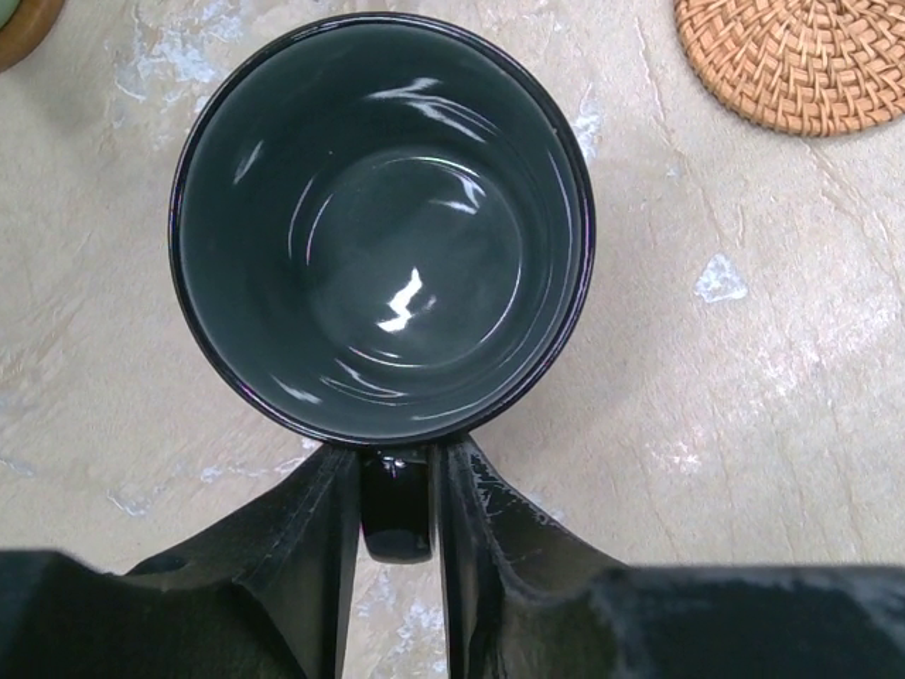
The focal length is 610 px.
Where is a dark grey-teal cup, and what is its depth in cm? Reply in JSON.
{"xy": [385, 208], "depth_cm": 16.4}
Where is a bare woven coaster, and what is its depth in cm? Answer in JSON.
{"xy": [822, 67], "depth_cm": 19.9}
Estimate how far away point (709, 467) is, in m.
0.216
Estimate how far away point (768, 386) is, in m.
0.213
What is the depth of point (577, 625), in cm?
3.7
